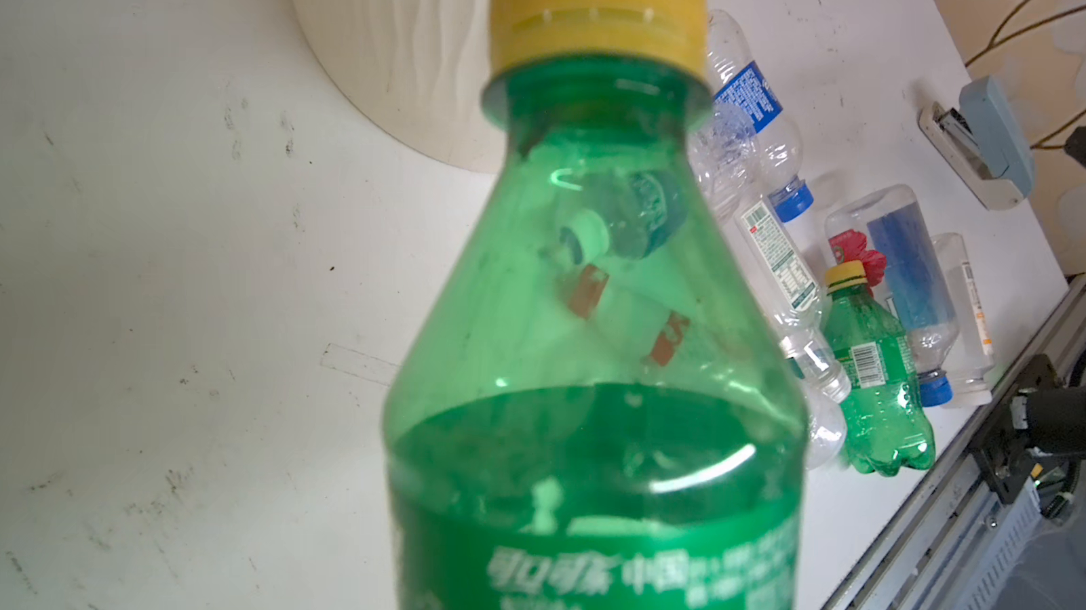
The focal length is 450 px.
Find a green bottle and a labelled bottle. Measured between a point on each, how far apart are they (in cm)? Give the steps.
Green bottle: at (890, 430), depth ≈ 34.3 cm
Labelled bottle: at (876, 232), depth ≈ 38.5 cm
Difference across the image ≈ 15.2 cm
Depth difference = 38.5 − 34.3 = 4.2 cm
Total distance = √(difference across the image² + depth difference²) = √(15.2² + 4.2²) = 15.8 cm
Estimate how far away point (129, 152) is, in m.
0.225
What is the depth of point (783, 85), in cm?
42.9
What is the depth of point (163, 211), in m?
0.226
